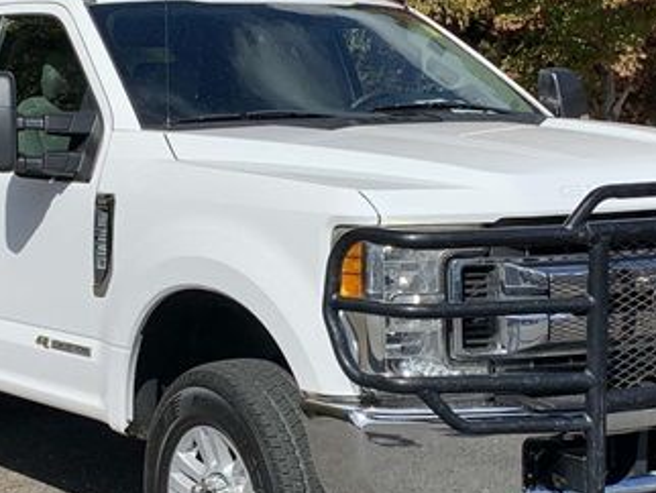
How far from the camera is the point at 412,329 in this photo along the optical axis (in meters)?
4.08

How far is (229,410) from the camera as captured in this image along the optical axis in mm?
4493

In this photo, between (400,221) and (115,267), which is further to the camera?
(115,267)

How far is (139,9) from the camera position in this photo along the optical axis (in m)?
5.72

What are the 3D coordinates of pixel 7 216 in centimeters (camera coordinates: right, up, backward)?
(-114, 11, -556)

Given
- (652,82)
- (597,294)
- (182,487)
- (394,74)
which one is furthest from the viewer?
(652,82)

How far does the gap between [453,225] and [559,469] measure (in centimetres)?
72

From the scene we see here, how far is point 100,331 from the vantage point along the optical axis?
5.11 m

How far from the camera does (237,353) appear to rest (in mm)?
4960

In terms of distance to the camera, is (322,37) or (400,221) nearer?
(400,221)

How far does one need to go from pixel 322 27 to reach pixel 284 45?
250 mm

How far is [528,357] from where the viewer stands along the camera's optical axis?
13.6 feet

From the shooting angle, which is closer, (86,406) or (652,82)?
(86,406)

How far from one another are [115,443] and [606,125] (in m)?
3.04

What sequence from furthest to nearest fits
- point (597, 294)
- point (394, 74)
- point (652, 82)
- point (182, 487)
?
point (652, 82) > point (394, 74) > point (182, 487) > point (597, 294)

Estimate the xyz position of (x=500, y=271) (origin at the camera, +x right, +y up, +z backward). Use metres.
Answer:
(0.45, -0.07, -4.10)

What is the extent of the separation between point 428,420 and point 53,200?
1885 mm

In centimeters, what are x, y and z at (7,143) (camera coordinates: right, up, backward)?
(-108, 35, -524)

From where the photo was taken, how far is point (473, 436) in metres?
4.02

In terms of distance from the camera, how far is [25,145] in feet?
18.2

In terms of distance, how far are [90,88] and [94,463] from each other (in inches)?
88.8

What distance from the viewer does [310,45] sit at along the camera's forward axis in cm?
584

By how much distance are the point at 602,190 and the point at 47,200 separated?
7.04ft
